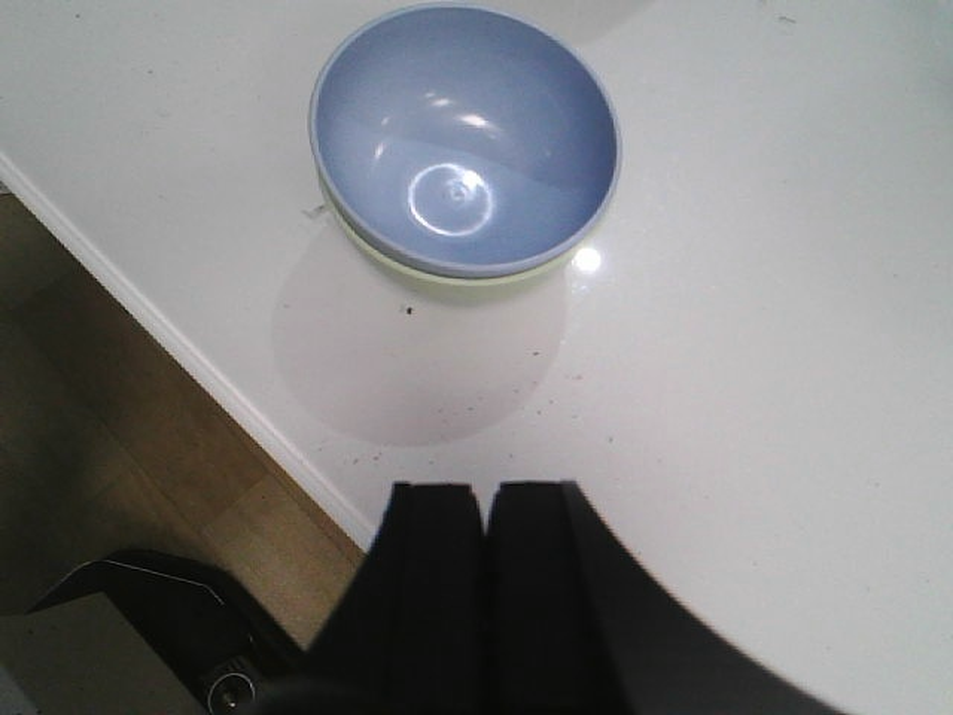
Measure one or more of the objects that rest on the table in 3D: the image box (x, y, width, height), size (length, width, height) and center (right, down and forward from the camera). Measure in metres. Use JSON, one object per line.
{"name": "blue bowl", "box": [310, 4, 309, 275], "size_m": [0.134, 0.126, 0.078], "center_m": [-0.008, -0.084, 0.344]}

